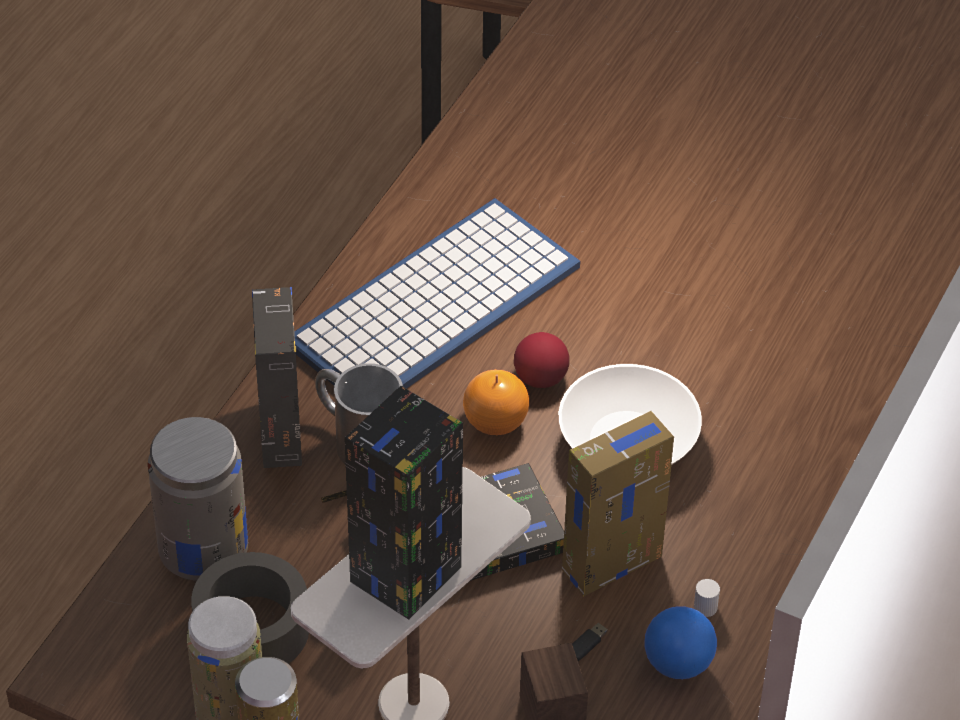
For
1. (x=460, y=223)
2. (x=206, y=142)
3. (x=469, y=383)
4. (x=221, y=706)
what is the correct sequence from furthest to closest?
1. (x=206, y=142)
2. (x=460, y=223)
3. (x=469, y=383)
4. (x=221, y=706)

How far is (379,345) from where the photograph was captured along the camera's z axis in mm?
2724

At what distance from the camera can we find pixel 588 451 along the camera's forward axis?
242.0cm

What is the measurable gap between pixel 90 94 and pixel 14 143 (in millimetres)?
153

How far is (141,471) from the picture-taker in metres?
3.62

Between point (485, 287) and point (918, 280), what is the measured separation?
0.46 meters

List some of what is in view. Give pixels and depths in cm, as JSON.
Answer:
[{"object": "jar", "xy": [220, 654], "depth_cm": 231.2}, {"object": "box", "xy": [616, 502], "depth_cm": 245.3}]

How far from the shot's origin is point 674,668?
7.981ft

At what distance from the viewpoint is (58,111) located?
4.10 m

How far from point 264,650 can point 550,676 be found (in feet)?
0.88

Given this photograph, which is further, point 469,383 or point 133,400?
point 133,400

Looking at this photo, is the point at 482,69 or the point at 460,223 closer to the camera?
the point at 460,223

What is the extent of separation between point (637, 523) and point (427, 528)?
36.8 centimetres

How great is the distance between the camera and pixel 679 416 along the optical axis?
2.66m

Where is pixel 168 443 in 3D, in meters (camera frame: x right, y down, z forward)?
(-0.287, 0.077, 2.459)

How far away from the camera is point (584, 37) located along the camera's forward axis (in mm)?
3073

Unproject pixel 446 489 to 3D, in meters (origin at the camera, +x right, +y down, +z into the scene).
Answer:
(-0.027, 0.106, 2.179)

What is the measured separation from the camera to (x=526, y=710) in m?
2.43
